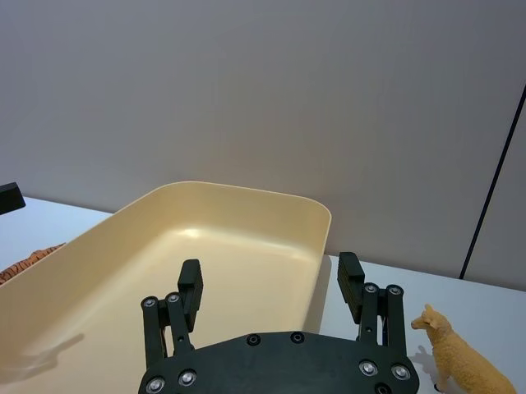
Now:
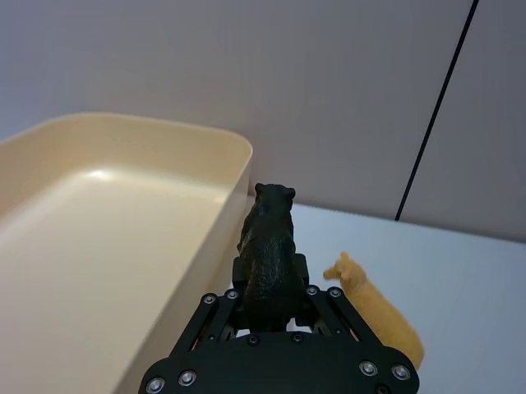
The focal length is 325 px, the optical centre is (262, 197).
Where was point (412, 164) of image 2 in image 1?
[475, 228]
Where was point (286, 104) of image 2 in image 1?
[359, 176]
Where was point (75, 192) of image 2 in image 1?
[170, 248]
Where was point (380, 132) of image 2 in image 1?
[443, 200]
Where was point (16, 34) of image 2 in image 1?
[137, 121]
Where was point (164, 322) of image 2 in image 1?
hidden
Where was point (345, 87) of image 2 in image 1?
[412, 163]
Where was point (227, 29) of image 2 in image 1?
[312, 119]
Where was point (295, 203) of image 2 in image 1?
[363, 260]
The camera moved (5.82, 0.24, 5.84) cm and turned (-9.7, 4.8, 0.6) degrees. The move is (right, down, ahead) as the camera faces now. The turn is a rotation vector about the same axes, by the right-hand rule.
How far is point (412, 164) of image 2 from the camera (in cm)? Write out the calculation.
Same point in image 1: (475, 228)
Lens distortion: small
Without the rotation = (475, 228) rotated by (9.7, -4.8, -0.6) degrees = (438, 171)
Parallax in x = 438 - 412 = 26 px
Pixels from centre = 438 - 262 = 176 px
Depth = (focal length * move right - pixels from centre * move ahead) / parallax = (325 * 5.82 - 176 * 5.84) / 26 = (1891.5 - 1027.84) / 26 = 863.66 / 26 = 33.2 cm
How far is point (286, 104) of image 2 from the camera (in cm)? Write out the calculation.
Same point in image 1: (359, 176)
Lens distortion: small
Without the rotation = (359, 176) rotated by (9.7, -4.8, -0.6) degrees = (332, 120)
Parallax in x = 332 - 286 = 46 px
Pixels from centre = 332 - 262 = 70 px
Depth = (focal length * move right - pixels from centre * move ahead) / parallax = (325 * 5.82 - 70 * 5.84) / 46 = (1891.5 - 408.8) / 46 = 1482.7 / 46 = 32.2 cm
